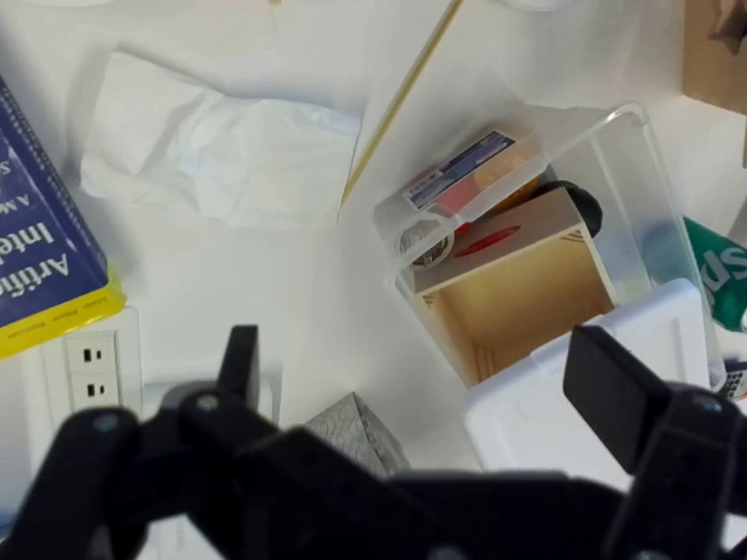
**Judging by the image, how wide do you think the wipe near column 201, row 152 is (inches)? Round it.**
4 inches

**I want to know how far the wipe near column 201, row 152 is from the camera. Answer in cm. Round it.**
42 centimetres

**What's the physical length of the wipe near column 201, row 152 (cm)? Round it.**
20 centimetres

